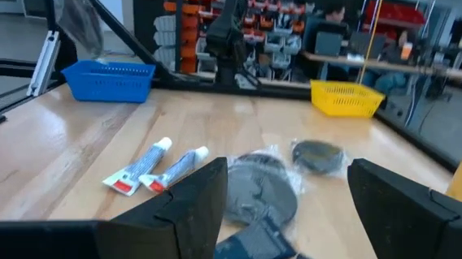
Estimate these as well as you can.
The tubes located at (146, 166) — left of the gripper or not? Yes.
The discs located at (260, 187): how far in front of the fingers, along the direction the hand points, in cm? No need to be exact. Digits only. 17
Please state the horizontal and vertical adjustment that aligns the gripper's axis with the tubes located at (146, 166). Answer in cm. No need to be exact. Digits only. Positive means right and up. (-15, -11)
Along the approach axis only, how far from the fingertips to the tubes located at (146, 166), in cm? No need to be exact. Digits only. 19
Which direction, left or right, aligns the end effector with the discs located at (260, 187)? left
